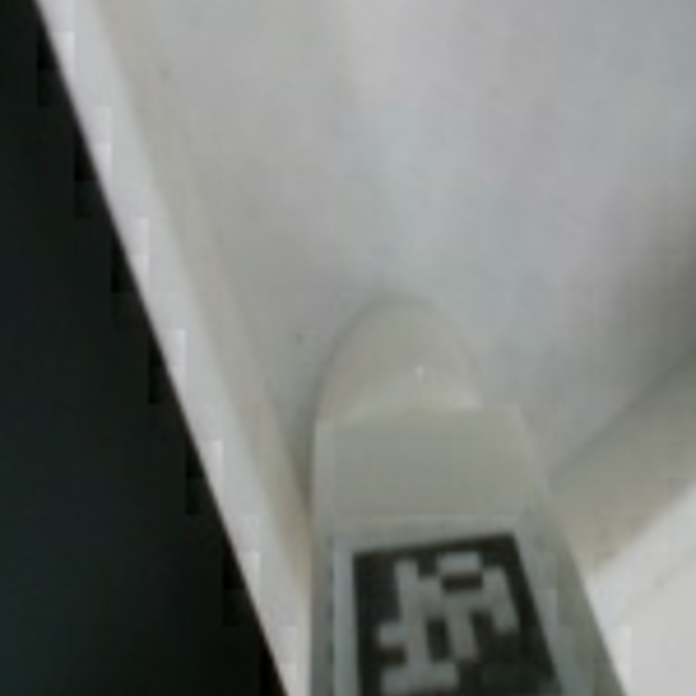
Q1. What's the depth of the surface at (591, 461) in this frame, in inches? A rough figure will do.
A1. 5 in.

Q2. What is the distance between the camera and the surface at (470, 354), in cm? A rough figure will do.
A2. 14 cm.

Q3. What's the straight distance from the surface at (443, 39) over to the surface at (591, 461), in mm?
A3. 54 mm.

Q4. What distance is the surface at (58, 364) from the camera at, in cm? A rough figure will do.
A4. 14 cm.

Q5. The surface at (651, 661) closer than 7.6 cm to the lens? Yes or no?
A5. No.

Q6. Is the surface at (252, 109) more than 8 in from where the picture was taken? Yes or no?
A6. No.

